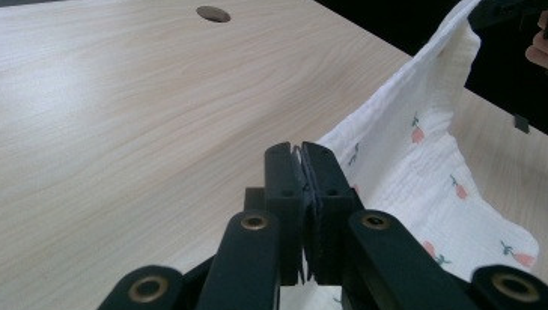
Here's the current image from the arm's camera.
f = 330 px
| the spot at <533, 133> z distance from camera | 49 cm. |
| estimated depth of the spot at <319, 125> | 35 cm. |
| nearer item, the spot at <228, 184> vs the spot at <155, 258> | The spot at <155, 258>. |
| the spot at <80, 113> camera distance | 26 cm. |
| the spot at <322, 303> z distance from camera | 22 cm. |
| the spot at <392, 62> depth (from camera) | 53 cm. |
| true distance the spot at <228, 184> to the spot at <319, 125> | 14 cm. |
